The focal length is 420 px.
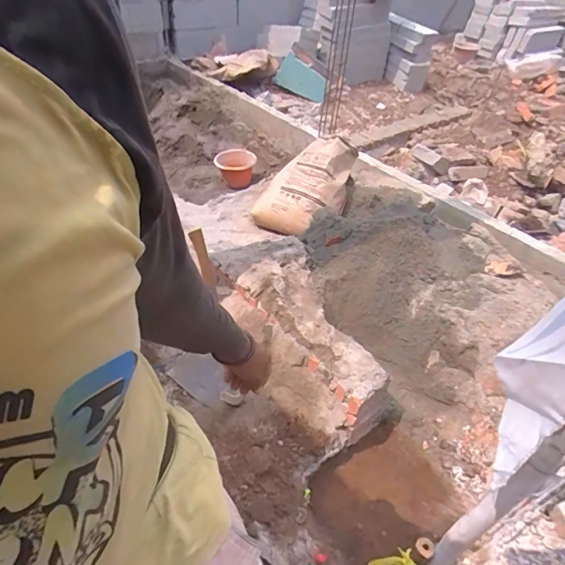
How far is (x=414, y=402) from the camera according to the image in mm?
1601

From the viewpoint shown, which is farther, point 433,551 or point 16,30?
point 433,551

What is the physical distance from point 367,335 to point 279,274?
448 mm

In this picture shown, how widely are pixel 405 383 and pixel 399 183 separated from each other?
967mm

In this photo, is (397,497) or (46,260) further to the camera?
(397,497)

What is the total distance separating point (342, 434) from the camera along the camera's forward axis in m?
1.407

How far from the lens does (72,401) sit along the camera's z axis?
18.3 centimetres

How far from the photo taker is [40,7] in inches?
6.30

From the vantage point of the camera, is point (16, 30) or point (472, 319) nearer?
point (16, 30)

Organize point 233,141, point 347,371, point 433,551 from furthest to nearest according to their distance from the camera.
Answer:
point 233,141
point 347,371
point 433,551

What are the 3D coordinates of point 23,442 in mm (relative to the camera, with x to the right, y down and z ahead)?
(-105, 65, 171)

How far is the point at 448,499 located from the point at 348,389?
0.493m

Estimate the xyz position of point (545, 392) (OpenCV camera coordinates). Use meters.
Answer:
(0.207, 0.087, 0.332)

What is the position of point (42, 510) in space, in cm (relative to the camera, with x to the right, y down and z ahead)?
(-11.7, 11.2, 20.6)

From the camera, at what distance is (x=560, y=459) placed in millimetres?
381

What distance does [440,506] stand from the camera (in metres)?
1.371

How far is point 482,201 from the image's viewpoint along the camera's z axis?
2255 millimetres

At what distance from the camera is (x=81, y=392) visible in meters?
0.187

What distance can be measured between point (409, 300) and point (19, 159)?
1632 mm

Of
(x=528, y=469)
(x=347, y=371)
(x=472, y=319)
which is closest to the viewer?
(x=528, y=469)

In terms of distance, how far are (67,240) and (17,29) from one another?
0.079 metres

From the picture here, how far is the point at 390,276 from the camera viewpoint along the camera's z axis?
5.488 feet

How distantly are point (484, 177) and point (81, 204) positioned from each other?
2494 millimetres
